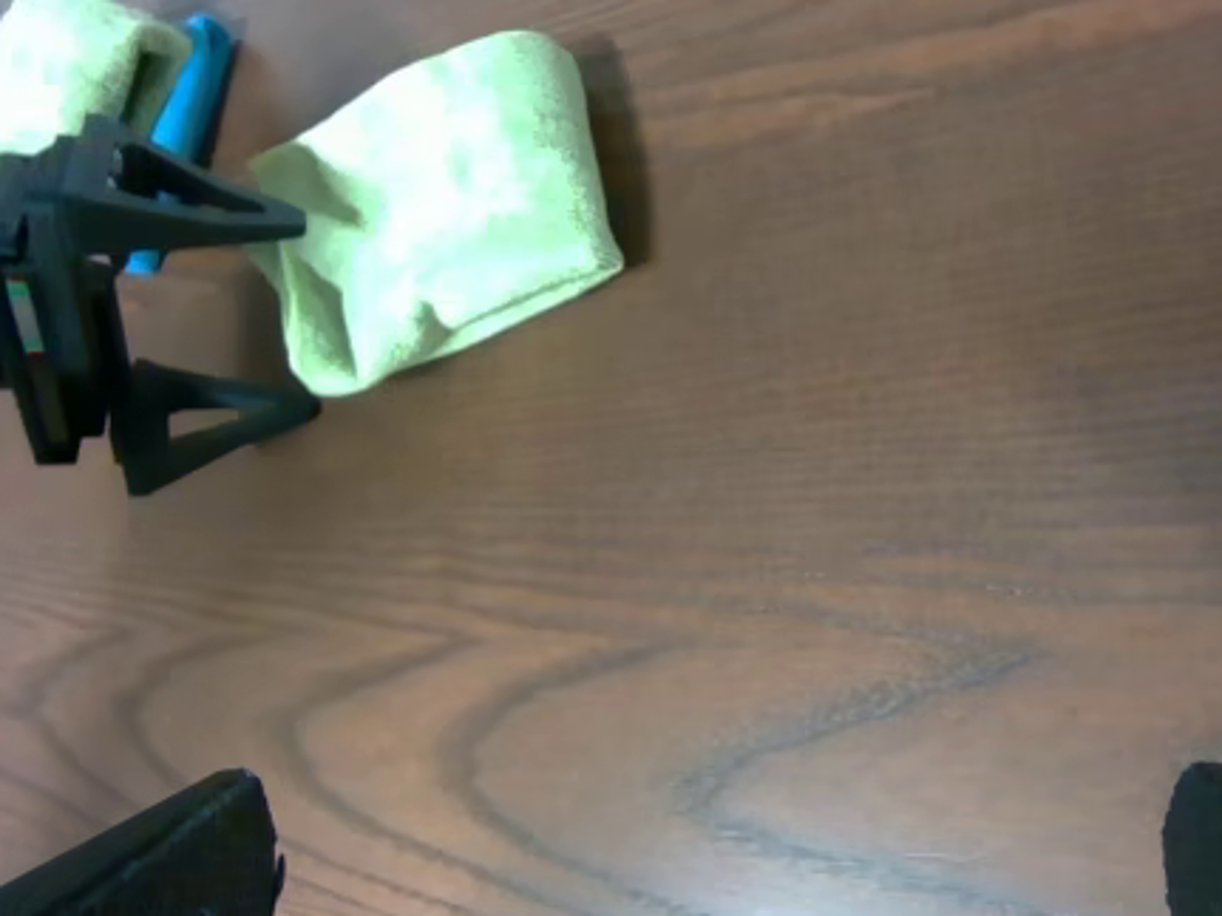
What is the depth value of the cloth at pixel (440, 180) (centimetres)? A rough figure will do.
about 34 centimetres
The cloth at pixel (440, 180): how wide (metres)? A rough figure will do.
about 0.11 metres
